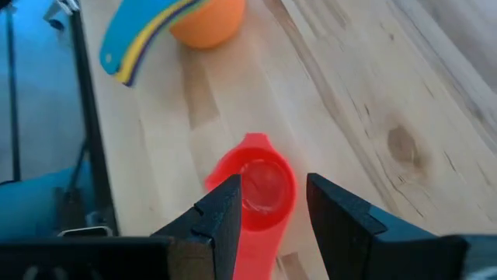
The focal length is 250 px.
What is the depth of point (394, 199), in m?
0.169
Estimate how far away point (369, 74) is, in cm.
19.3
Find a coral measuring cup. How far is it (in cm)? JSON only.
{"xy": [260, 190], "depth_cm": 18.7}
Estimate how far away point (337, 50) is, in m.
0.205
